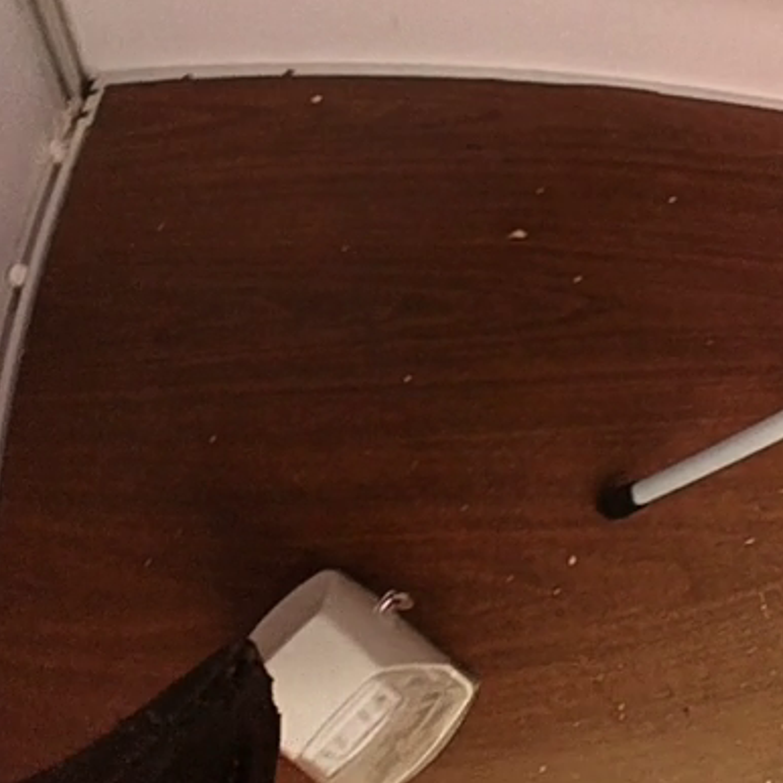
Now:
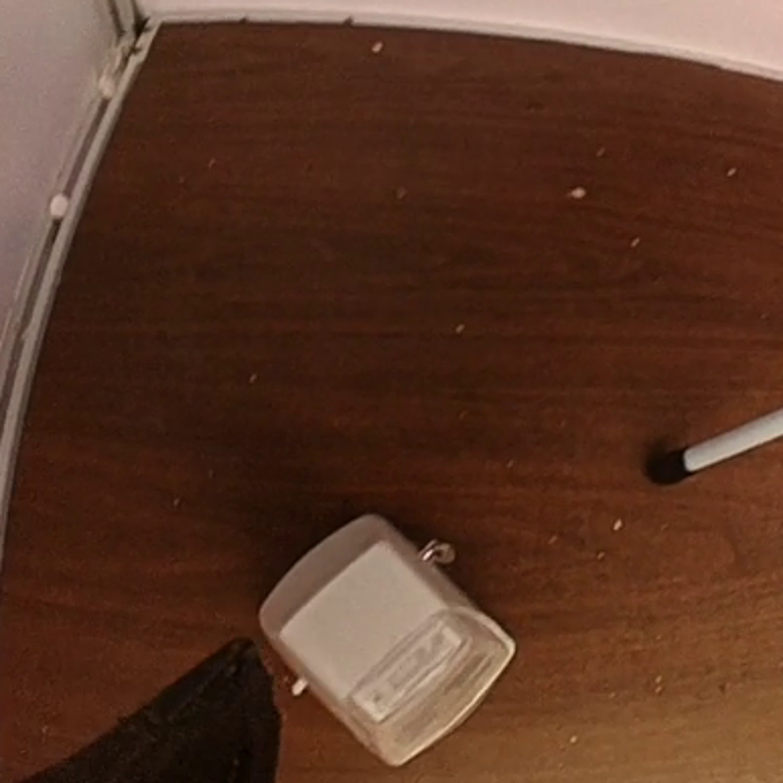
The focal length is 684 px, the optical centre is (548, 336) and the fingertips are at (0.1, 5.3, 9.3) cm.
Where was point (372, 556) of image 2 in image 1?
[329, 613]
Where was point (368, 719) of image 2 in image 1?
[321, 773]
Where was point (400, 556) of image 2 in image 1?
[357, 610]
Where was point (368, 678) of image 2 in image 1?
[318, 737]
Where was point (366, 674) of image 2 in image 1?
[316, 732]
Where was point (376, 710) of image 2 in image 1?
[327, 766]
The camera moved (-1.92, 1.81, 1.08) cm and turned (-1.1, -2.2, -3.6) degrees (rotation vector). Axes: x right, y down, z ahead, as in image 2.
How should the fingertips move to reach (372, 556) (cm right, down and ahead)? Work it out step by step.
In image 1: (329, 613)
Lens distortion: too large to triangulate
Depth by eye ≈ 16.7 cm
Right of the camera ≈ -4.6 cm
Down from the camera ≈ 5.7 cm
From the fingertips = (right, down, depth) − fingertips = (-4.6, 5.7, 16.7) − (0.1, 5.3, 9.3) = (-4.7, 0.4, 7.4) cm
Between the fingers? no
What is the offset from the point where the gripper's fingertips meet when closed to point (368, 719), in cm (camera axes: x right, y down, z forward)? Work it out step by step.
In image 1: (321, 773)
Lens distortion: too large to triangulate
Depth by eye ≈ 15.0 cm
Right of the camera ≈ -4.6 cm
Down from the camera ≈ 9.6 cm
From the fingertips = (right, down, depth) − fingertips = (-4.6, 9.6, 15.0) − (0.1, 5.3, 9.3) = (-4.7, 4.3, 5.7) cm
Between the fingers? no
